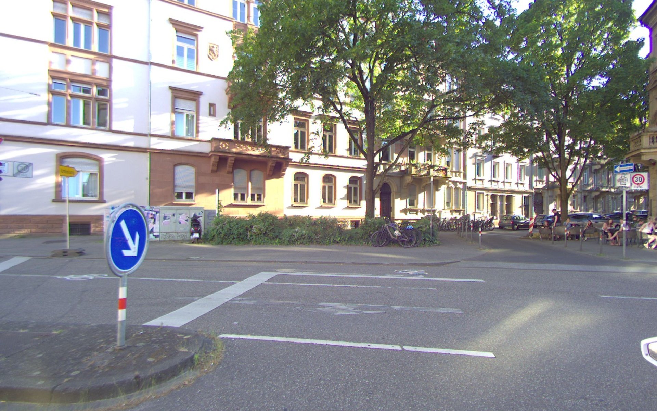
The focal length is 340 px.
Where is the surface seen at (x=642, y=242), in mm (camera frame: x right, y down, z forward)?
(13971, 1493, 15094)

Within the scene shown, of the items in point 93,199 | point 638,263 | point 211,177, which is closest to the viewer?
point 638,263

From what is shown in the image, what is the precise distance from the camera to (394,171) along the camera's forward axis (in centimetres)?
2916

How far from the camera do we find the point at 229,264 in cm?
969

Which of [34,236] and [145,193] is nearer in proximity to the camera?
[34,236]

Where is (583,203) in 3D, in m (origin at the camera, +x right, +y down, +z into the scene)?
(35.82, -0.56, 47.71)

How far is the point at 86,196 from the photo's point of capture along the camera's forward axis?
18538mm

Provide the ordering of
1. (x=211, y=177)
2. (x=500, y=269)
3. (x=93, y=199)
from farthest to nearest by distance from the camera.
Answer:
(x=211, y=177)
(x=93, y=199)
(x=500, y=269)

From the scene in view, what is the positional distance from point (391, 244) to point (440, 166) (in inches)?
755

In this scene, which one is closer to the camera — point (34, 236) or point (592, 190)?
point (34, 236)

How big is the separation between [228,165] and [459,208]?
75.8 ft

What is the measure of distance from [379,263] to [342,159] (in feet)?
56.8

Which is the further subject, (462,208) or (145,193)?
(462,208)

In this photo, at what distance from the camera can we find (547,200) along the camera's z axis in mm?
42305

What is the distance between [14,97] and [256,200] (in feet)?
43.4

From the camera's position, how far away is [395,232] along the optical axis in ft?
45.6

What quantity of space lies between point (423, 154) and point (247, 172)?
660 inches

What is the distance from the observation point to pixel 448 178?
108 ft

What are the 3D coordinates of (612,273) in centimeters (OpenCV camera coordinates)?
(751, 167, 899)

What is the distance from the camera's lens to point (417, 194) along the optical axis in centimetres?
3099

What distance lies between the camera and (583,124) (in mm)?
17899

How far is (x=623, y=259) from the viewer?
450 inches

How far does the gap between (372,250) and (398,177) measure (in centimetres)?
1826
